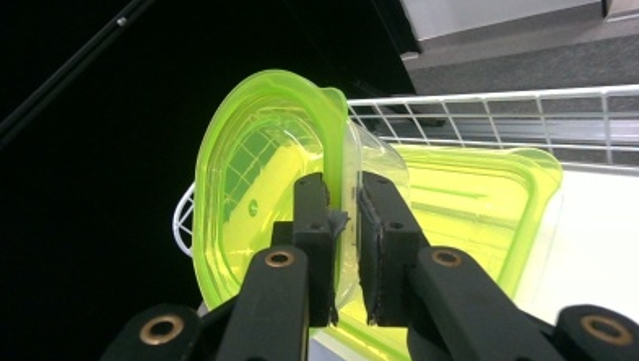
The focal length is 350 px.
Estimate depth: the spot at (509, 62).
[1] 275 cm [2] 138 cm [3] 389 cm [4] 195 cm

[2]

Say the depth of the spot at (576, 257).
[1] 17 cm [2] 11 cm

[1]

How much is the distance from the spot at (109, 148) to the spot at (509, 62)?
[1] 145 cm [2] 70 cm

[1]

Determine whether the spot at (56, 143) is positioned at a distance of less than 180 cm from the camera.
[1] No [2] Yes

[2]

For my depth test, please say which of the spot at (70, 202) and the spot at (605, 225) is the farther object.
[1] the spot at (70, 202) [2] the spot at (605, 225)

[1]

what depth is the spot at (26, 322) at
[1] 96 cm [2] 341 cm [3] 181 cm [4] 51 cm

[1]

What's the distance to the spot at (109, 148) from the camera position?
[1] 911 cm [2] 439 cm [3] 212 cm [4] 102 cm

[4]

